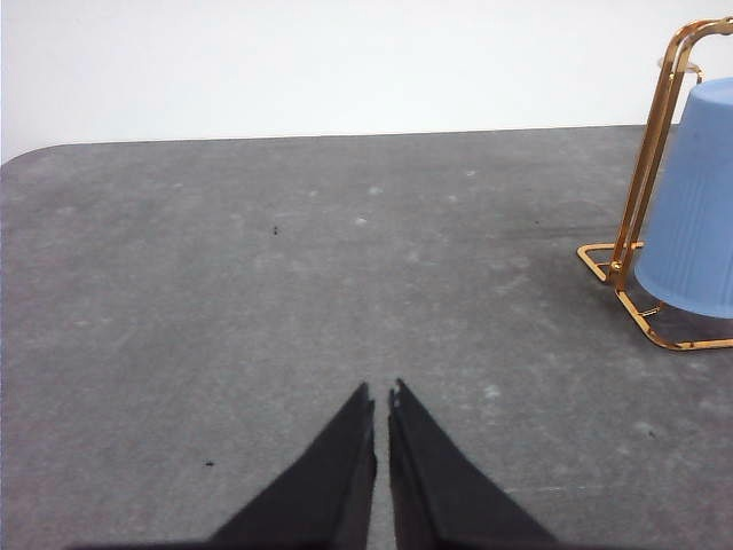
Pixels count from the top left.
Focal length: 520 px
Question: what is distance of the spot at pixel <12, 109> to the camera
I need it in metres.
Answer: 0.665 m

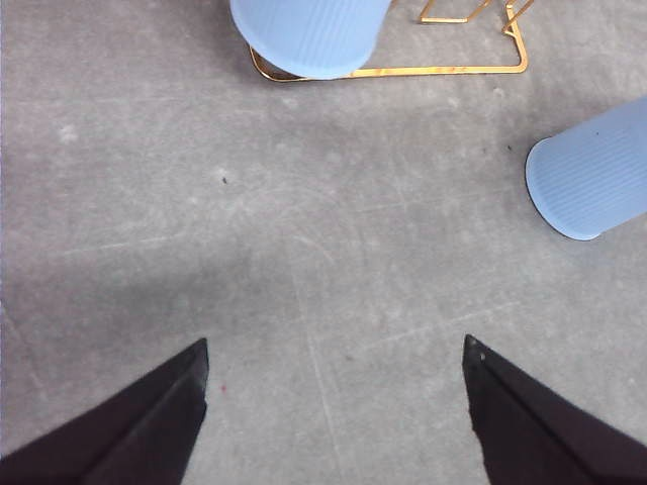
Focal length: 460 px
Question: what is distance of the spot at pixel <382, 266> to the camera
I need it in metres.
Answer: 0.285 m

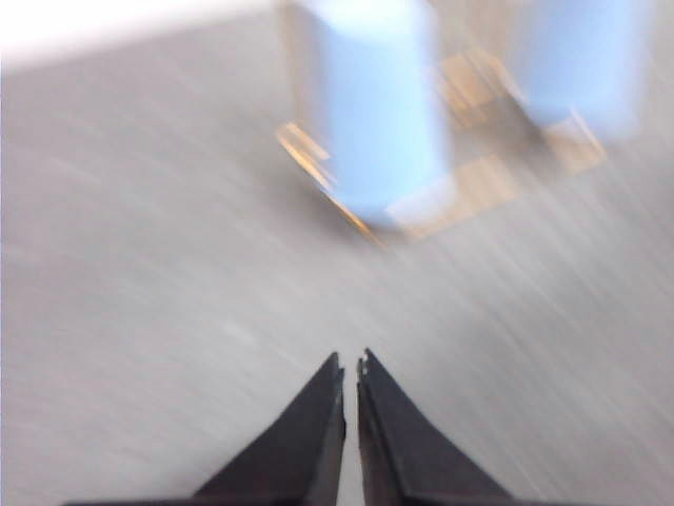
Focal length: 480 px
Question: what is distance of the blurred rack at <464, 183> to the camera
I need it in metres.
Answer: 0.389 m

